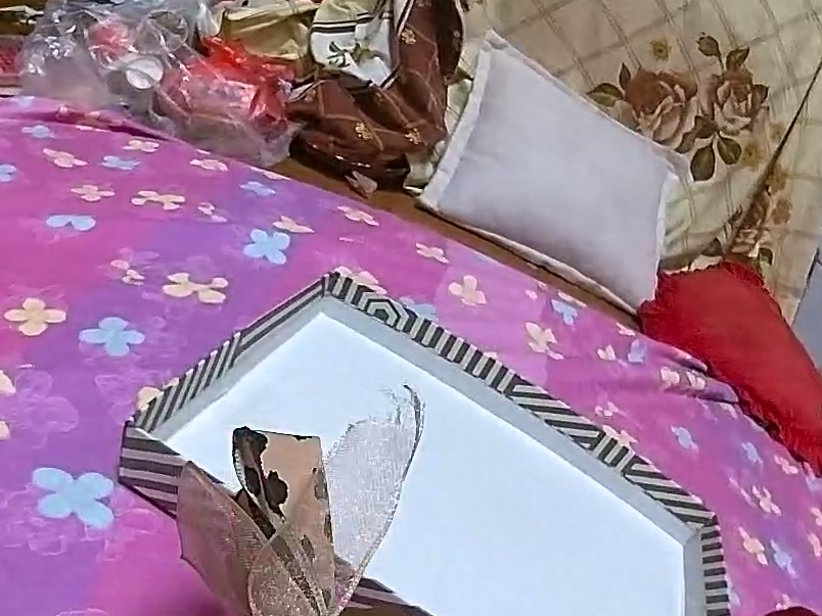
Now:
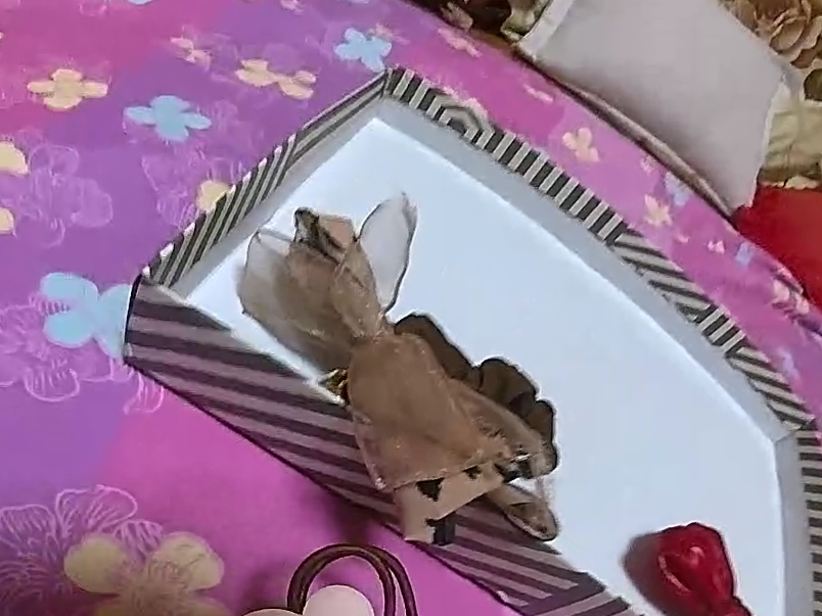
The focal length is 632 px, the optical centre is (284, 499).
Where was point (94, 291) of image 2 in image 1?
[70, 479]
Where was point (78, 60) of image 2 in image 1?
[41, 290]
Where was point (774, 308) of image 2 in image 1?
[668, 392]
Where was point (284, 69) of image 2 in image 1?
[202, 279]
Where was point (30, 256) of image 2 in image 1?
[23, 456]
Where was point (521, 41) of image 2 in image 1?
[422, 194]
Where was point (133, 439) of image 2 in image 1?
[105, 578]
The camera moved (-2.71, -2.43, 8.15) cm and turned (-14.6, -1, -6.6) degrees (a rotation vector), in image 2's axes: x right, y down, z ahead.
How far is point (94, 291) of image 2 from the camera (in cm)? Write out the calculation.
Match in image 1: (70, 479)
Lens distortion: too large to triangulate
Depth: about 19.0 cm
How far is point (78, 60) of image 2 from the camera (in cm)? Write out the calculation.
Match in image 1: (41, 290)
Lens distortion: too large to triangulate
Depth: about 24.8 cm
